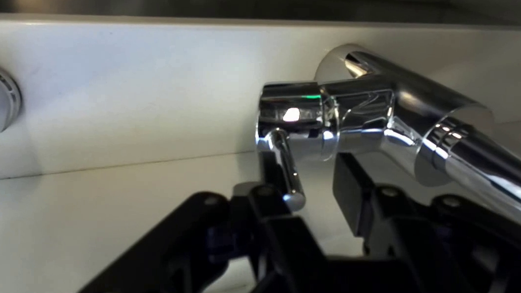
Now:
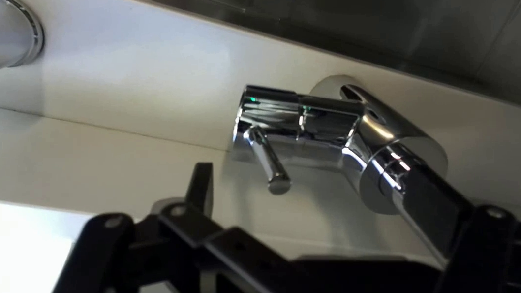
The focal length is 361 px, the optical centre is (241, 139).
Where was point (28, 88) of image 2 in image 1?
[17, 150]
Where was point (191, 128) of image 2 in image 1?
[202, 140]
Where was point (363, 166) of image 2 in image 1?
[412, 145]
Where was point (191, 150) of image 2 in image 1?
[210, 163]
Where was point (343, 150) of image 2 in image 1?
[385, 133]
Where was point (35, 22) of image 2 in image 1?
[3, 77]
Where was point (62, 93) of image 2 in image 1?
[56, 145]
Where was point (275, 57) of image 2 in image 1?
[274, 44]
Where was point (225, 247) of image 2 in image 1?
on the gripper
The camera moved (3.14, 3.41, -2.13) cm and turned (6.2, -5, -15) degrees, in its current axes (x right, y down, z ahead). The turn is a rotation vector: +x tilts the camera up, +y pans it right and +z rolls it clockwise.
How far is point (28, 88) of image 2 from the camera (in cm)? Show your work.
In image 1: (17, 150)
Lens distortion: small
Corrected for the turn = (17, 150) rotated by (-6.2, 5, 15) degrees = (58, 136)
Disparity in y = 136 − 88 = 48 px
Pixels from centre = 136 − 139 = -3 px
Depth = (focal length × move down − pixels from centre × move ahead) / disparity = (361 × 3.41 − (-3) × (-2.13)) / 48 = (1231.01 − 6.39) / 48 = 1224.62 / 48 = 25.5 cm
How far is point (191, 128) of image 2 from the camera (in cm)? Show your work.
In image 1: (202, 140)
Lens distortion: small
Corrected for the turn = (202, 140) rotated by (-6.2, 5, 15) degrees = (229, 173)
Disparity in y = 173 − 128 = 45 px
Pixels from centre = 173 − 139 = 34 px
Depth = (focal length × move down − pixels from centre × move ahead) / disparity = (361 × 3.41 − 34 × (-2.13)) / 45 = (1231.01 − (-72.42)) / 45 = 1303.43 / 45 = 29.0 cm
